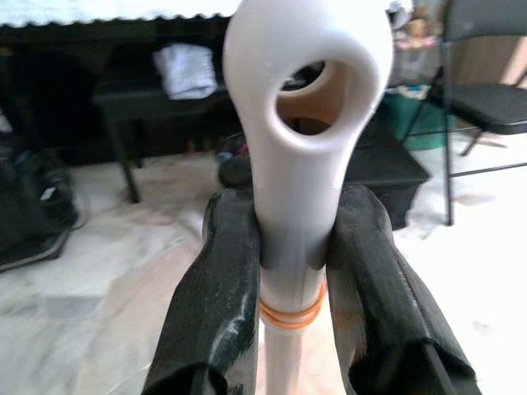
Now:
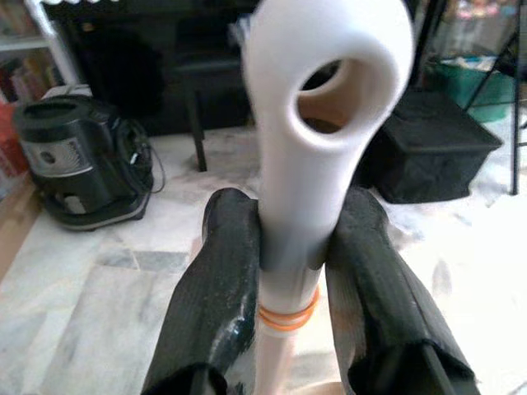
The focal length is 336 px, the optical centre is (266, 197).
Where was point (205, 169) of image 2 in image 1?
[137, 200]
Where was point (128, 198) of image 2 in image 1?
[42, 237]
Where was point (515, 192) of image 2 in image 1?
[450, 223]
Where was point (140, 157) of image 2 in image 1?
[57, 191]
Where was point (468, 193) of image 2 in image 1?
[405, 224]
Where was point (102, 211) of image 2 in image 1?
[10, 252]
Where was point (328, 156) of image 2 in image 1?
moved
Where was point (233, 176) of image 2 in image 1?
[168, 208]
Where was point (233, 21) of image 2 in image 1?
[157, 50]
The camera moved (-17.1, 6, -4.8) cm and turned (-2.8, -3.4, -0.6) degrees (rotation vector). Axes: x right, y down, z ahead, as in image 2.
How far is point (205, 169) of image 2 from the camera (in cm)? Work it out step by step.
Match in image 1: (137, 200)
Lens distortion: small
Corrected for the turn = (137, 200) rotated by (2.8, 3.4, 0.6) degrees = (159, 182)
Shift in x = 159 − 205 = -46 px
Pixels from centre = 159 − 266 = -107 px
Depth = (focal length × move right − pixels from centre × move ahead) / shift = (336 × (-17.1) − (-107) × (-4.8)) / (-46) = (-5745.6 − 513.6) / (-46) = -6259.2 / (-46) = 136.1 cm
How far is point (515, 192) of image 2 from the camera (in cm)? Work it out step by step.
Match in image 1: (450, 223)
Lens distortion: small
Corrected for the turn = (450, 223) rotated by (2.8, 3.4, 0.6) degrees = (476, 209)
Shift in x = 476 − 515 = -39 px
Pixels from centre = 476 − 266 = 210 px
Depth = (focal length × move right − pixels from centre × move ahead) / shift = (336 × (-17.1) − 210 × (-4.8)) / (-39) = (-5745.6 − (-1008)) / (-39) = -4737.6 / (-39) = 121.5 cm
